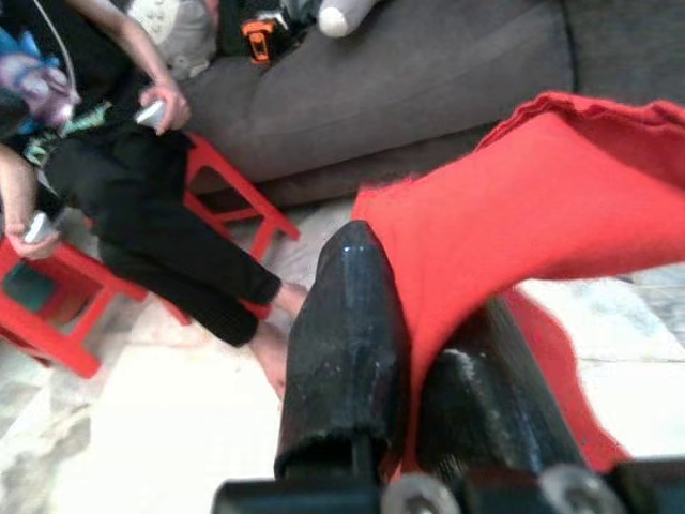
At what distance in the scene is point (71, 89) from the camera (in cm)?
87.1

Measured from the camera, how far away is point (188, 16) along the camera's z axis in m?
1.20

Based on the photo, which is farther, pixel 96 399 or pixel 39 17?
pixel 96 399

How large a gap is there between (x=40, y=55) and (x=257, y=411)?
86.5cm

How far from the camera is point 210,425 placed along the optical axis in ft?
3.33

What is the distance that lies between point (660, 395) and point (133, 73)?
1.15m

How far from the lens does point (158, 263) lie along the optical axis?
836 millimetres

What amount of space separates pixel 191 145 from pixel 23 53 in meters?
0.34

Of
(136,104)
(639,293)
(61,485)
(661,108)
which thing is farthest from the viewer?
(61,485)

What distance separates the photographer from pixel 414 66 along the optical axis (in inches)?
32.55

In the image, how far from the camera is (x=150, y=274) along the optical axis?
0.84 meters

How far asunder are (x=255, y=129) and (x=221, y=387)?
0.64 meters

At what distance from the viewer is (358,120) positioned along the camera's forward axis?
921mm

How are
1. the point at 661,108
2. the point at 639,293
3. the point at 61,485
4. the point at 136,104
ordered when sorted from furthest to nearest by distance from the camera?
the point at 61,485
the point at 136,104
the point at 639,293
the point at 661,108

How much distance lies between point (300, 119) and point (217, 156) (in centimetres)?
23.9

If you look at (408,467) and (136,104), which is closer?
(408,467)

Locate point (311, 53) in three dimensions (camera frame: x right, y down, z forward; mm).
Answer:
(-65, -430, 952)

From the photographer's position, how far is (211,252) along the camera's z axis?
2.763 ft

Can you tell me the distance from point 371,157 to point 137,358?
90.7 centimetres

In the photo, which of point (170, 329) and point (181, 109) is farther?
point (170, 329)

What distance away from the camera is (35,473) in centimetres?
116.5

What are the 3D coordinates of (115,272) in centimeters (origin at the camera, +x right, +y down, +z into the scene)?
(-43.5, 4.7, 82.8)

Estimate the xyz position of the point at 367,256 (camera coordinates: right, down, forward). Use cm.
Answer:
(0.4, 0.1, 6.7)
